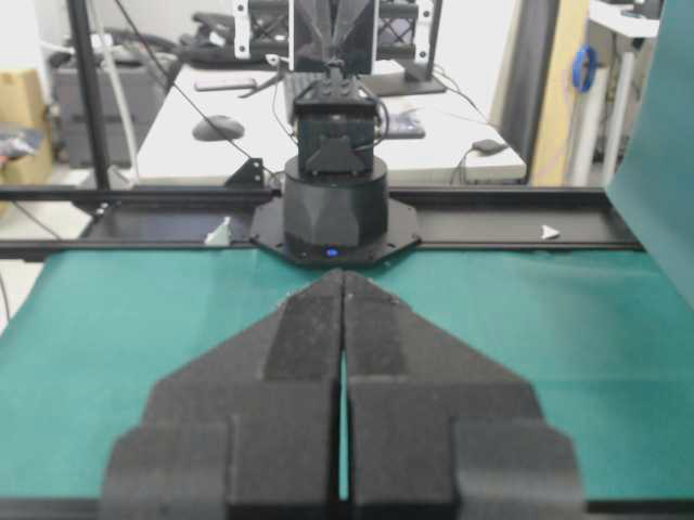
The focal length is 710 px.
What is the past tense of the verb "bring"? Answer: The past tense of "bring" is "brought".
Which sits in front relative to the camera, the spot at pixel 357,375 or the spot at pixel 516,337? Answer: Pretty sure it's the spot at pixel 357,375.
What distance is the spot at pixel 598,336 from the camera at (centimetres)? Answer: Roughly 67.2 cm from the viewpoint.
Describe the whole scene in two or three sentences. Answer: Dark gripper fingers reach in from the bottom of the photo over a flat green work surface. Across from them, a black robot base is mounted on a dark metal frame. Behind it is a white desk with a computer mouse and cables, and there are cardboard boxes on the left.
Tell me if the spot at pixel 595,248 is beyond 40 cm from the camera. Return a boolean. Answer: True
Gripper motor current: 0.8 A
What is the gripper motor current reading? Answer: The gripper motor current is 0.8 A.
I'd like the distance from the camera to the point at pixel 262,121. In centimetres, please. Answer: Roughly 126.0 cm.
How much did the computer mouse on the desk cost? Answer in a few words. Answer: Can't tell from the photo.
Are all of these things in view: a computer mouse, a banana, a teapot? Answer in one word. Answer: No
